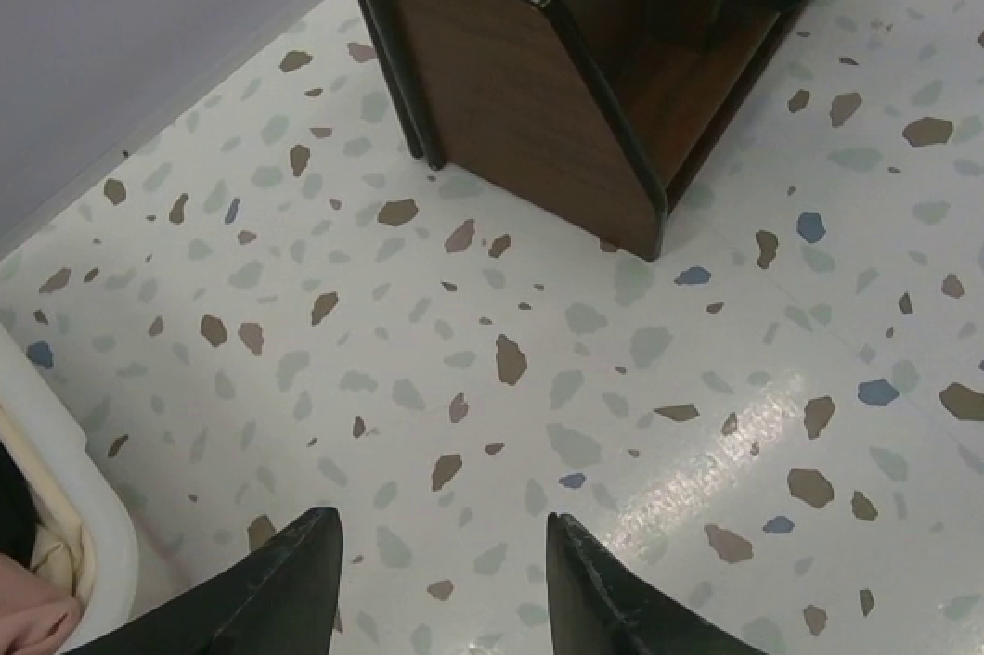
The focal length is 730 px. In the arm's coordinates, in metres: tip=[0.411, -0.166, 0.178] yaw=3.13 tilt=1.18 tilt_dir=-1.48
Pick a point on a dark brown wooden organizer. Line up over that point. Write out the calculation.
Dark brown wooden organizer: pixel (583, 89)
Where the gripper would land: (548, 590)
Error right in the image ≈ 0.030 m
Error up in the image ≈ 0.160 m
Image right, in the arm's axes = (cos(yaw), sin(yaw)) = (cos(3.13), sin(3.13)) = (-1.000, 0.012)
Image up, in the arm's axes = (-sin(yaw), cos(yaw)) = (-0.012, -1.000)
Move = error right * image right + error up * image up = 0.030 * (-1.000, 0.012) + 0.160 * (-0.012, -1.000) = (-0.032, -0.160) m
New position = tip + move = (0.411, -0.166) + (-0.032, -0.160) = (0.379, -0.326) m
Distance to move = sqrt((-0.032)^2 + (-0.160)^2) = 0.163 m
Lined up already (within 0.02 m)? 0.163 >= 0.02, so no
